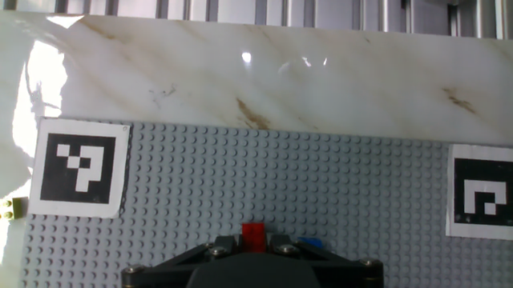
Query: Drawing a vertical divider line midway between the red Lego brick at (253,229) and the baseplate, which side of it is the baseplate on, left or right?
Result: Right
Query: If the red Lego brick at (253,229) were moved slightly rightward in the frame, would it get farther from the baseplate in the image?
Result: No
